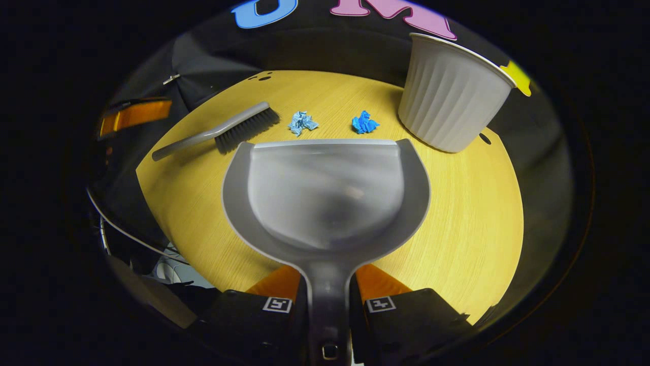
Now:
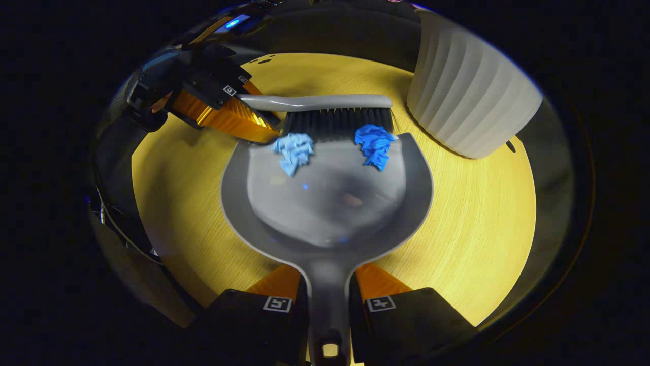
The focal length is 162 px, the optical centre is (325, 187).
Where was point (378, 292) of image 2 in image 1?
on the gripper
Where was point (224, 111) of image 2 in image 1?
moved
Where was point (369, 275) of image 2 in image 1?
on the gripper
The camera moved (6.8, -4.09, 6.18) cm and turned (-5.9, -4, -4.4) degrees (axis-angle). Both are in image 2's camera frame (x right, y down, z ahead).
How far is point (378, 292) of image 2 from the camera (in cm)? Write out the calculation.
Same point in image 1: it moves with the camera, so can't triangulate
Depth by eye ≈ 7.7 cm
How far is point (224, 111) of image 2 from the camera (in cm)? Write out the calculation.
Same point in image 1: it moved, so can't triangulate
Depth by eye ≈ 11.9 cm
